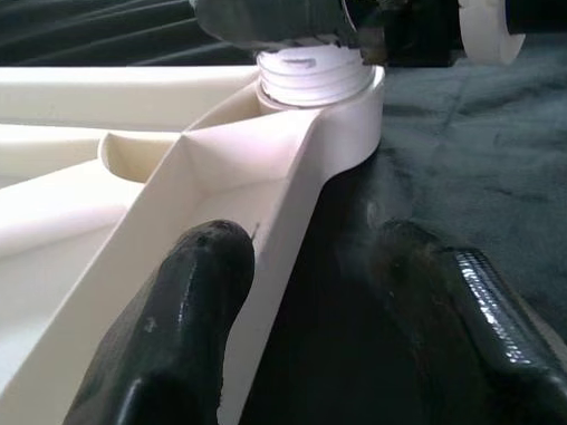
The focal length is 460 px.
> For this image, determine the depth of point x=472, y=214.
19.5cm
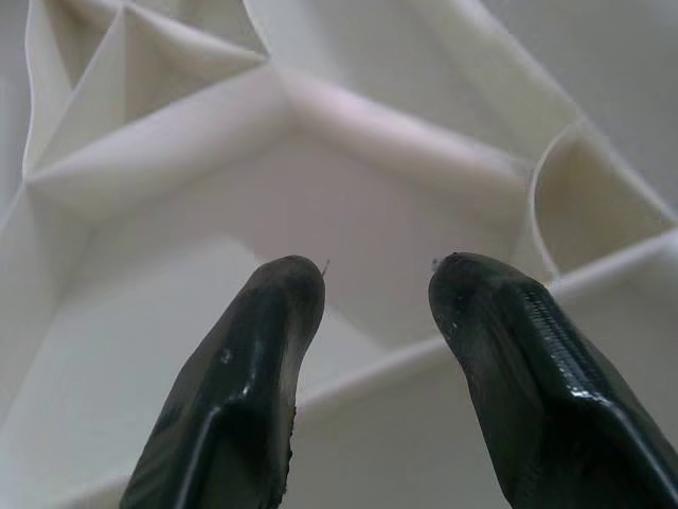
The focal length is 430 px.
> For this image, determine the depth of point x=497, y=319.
6.8cm
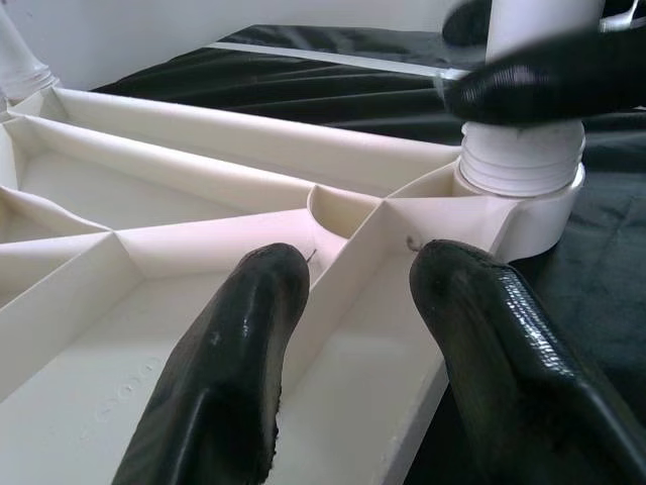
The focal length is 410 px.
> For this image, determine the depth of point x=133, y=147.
29.5cm
